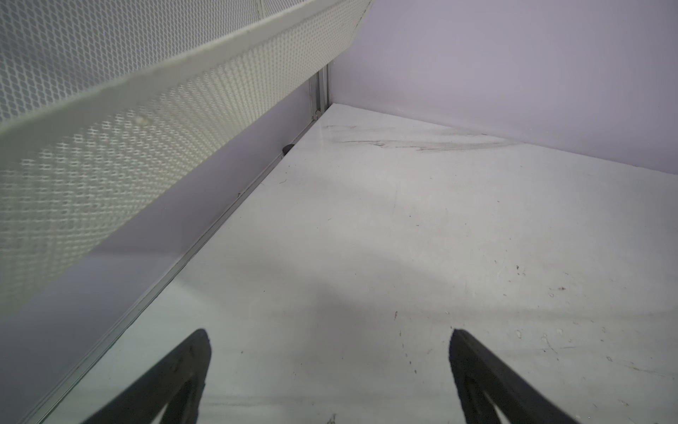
The camera sees the spot at (110, 175) at a depth of 7.6 cm.
Between the spot at (595, 96) and the spot at (538, 300), the more distant from the lens is the spot at (595, 96).
Measured from the camera, the spot at (304, 223) is 26.7 cm away.
As for the spot at (170, 290) and the spot at (327, 177), the farther away is the spot at (327, 177).
The spot at (72, 219) sits 7.5 cm from the camera.
